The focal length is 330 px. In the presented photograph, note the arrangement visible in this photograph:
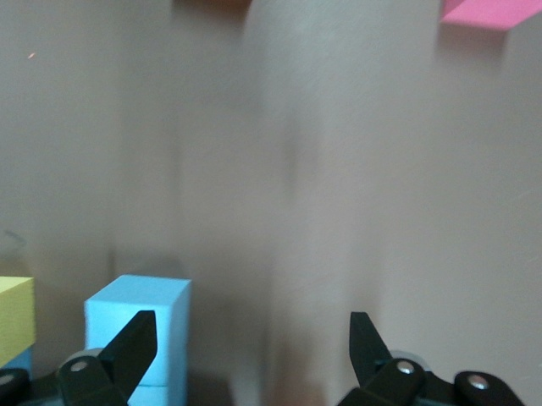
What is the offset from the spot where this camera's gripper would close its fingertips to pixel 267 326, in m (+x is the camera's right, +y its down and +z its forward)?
(0.004, 0.045, 0.129)

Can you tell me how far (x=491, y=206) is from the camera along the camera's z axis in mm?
289

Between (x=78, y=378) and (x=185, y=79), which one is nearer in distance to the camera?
(x=78, y=378)

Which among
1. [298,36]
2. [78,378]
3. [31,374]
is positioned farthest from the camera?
[31,374]

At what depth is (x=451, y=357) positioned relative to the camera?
302mm

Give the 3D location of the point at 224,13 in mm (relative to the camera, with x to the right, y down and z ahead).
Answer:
(-40, -159, 267)

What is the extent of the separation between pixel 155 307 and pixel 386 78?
25.7cm

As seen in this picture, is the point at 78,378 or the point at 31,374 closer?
the point at 78,378

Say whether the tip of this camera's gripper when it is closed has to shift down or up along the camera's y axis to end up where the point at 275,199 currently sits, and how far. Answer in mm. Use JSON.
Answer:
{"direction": "up", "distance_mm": 69}

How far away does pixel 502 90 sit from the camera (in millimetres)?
280

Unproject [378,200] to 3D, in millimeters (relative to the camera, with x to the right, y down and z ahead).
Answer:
(92, -5, 286)

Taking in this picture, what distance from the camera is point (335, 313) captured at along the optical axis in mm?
294

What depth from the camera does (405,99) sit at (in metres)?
0.278

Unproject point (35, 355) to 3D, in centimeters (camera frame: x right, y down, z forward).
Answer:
(-21.3, 13.4, 29.1)

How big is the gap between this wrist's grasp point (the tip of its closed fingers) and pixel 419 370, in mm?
84

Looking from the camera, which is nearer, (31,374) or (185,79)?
(185,79)

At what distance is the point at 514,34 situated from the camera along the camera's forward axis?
0.904 feet

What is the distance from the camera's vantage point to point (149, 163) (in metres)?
0.277

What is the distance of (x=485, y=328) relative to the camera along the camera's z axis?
0.301 m

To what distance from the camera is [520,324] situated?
301 millimetres

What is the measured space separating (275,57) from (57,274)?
0.870ft

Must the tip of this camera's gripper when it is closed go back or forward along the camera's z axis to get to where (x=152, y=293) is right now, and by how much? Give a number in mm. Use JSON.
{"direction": "forward", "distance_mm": 83}

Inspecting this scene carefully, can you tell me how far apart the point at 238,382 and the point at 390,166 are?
238mm

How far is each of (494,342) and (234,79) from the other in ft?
1.099

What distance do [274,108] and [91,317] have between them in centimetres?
20.9

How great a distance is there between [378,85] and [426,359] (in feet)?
0.828

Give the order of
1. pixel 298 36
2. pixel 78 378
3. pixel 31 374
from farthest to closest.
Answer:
1. pixel 31 374
2. pixel 298 36
3. pixel 78 378
